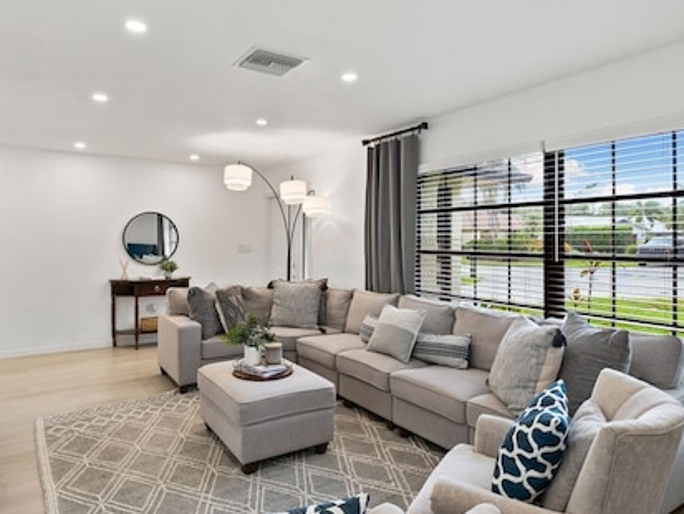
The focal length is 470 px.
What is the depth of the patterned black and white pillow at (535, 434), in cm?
156.8
